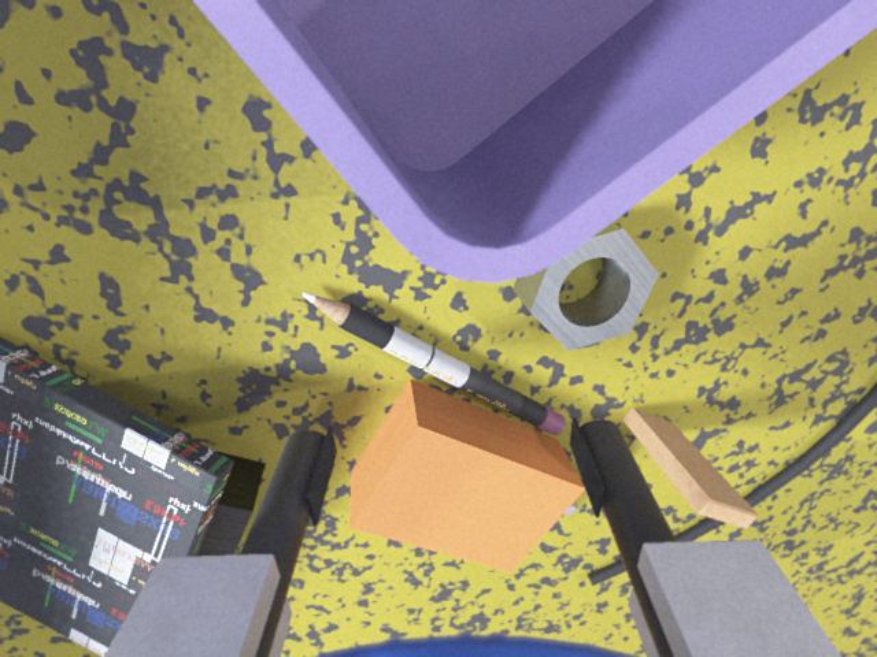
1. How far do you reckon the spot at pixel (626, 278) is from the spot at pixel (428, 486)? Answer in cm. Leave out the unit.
10.1
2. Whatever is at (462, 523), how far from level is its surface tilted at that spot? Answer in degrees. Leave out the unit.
0
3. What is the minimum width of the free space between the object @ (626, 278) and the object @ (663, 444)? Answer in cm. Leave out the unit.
5.3
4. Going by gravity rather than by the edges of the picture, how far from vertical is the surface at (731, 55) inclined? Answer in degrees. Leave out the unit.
0
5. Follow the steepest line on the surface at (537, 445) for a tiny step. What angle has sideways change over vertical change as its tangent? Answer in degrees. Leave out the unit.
0
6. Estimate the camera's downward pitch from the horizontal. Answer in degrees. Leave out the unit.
62
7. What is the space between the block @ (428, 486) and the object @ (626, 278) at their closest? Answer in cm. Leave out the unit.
4.4
